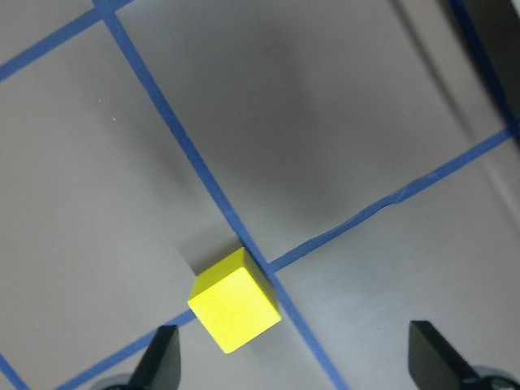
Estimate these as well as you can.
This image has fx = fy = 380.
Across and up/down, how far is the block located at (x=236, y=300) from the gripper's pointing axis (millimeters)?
It's 32 millimeters left and 33 millimeters down in the gripper's frame.
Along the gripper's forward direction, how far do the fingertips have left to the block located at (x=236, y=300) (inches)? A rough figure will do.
5 inches ahead.
